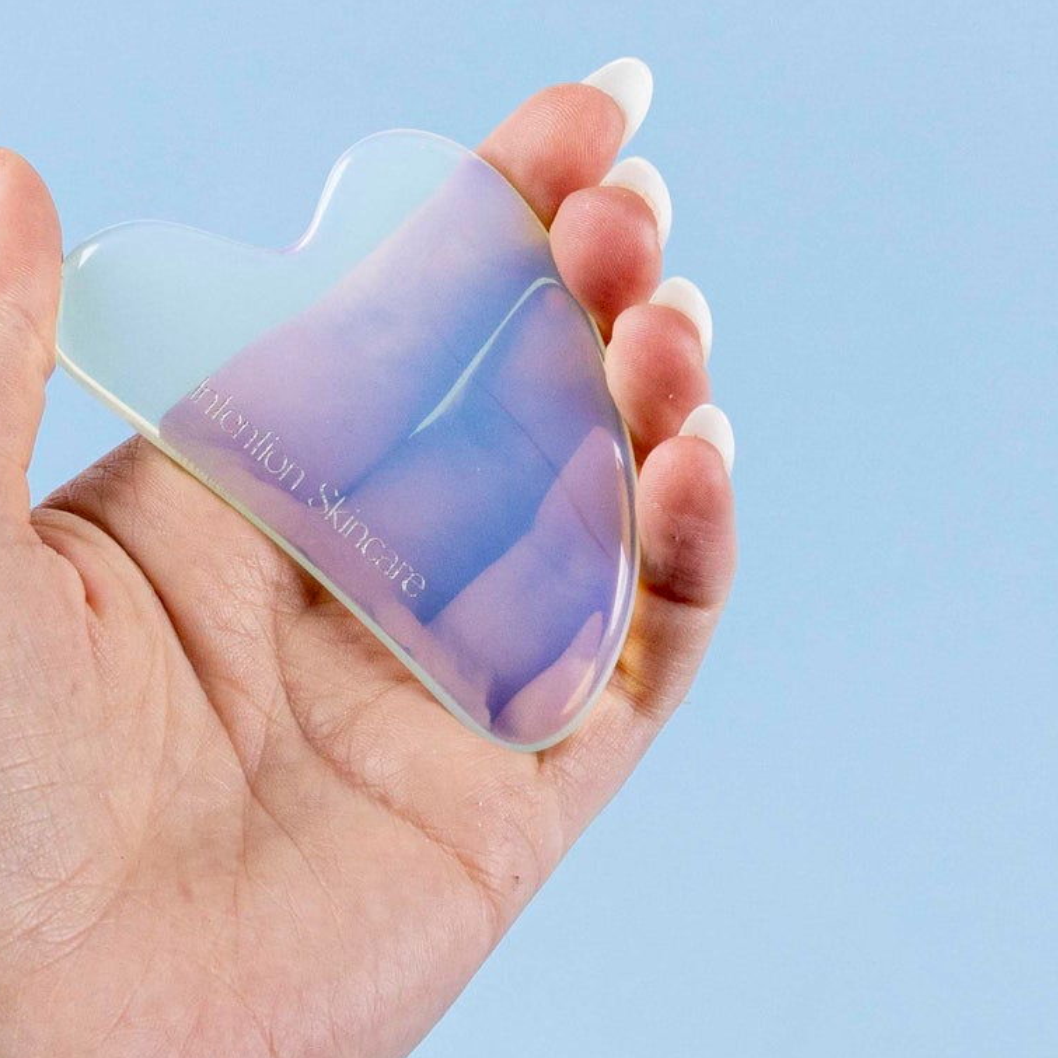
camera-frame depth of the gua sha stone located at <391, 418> The range from the camera to the gua sha stone located at <391, 418> is 32 centimeters.
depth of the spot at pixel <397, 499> The range from the camera to the spot at pixel <397, 499> is 32 centimeters.
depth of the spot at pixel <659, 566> The range from the camera to the spot at pixel <659, 566> is 33 centimeters.
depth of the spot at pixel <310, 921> The range from the camera to the spot at pixel <310, 921> is 29 centimeters.
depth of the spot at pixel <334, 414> The range from the camera to the spot at pixel <334, 414> is 32 centimeters.
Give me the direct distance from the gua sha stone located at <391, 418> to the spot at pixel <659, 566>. Measured in 3D, the distance from the gua sha stone located at <391, 418> to the spot at pixel <659, 566> is 4 centimeters.
